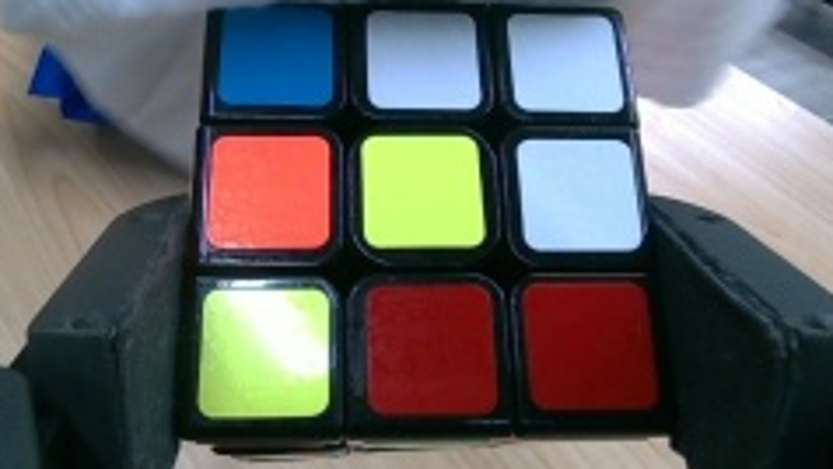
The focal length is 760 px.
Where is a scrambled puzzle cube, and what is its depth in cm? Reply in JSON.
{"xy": [418, 306], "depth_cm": 8.7}
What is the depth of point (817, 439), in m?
0.07
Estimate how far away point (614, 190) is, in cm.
9.2
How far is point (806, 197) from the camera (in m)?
0.40
